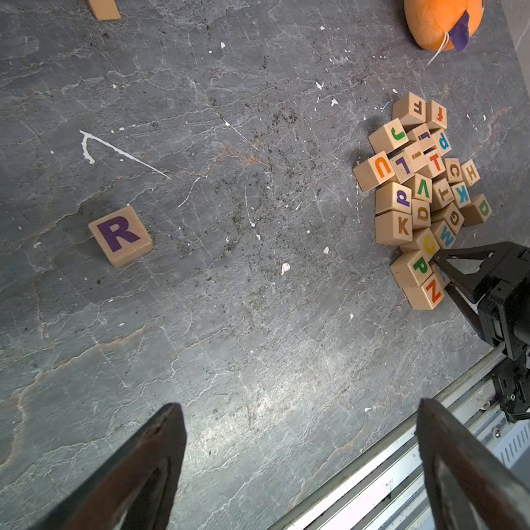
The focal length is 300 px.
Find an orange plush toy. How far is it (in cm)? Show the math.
Position in the image: (444, 23)
Opposite edges: (408, 25), (478, 25)
Apparent span = 478 - 408 = 70 px
Actual span: about 9.0 cm
Depth = focal length * actual span / apparent span = 300 * 9.0 / 70 = 38.6 cm
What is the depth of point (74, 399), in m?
0.205
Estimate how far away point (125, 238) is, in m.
0.206
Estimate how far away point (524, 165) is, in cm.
54.2
